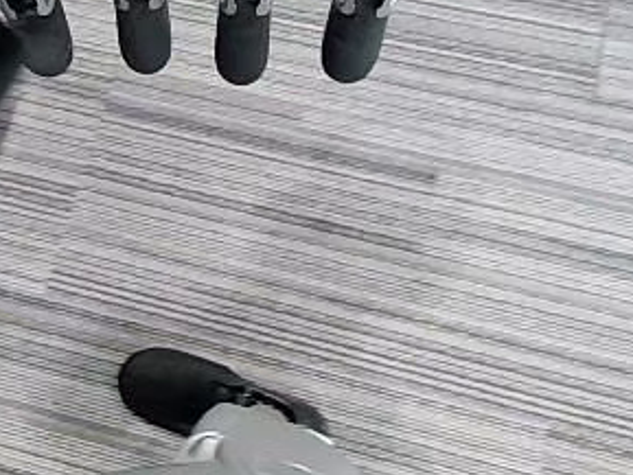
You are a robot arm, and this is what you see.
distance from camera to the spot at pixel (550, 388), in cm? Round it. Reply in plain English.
Measured from the camera, the spot at pixel (550, 388) is 63cm away.

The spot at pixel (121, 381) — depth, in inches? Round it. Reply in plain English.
The estimated depth of the spot at pixel (121, 381) from the camera is 22in.

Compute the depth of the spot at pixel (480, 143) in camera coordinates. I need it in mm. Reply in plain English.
Seen from the camera, the spot at pixel (480, 143) lies at a depth of 672mm.

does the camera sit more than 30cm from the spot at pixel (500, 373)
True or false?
true

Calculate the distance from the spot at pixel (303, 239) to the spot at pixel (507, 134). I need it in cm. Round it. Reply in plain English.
The real-world distance between the spot at pixel (303, 239) and the spot at pixel (507, 134) is approximately 21cm.

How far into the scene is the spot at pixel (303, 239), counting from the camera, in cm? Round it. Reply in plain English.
The depth of the spot at pixel (303, 239) is 63cm.

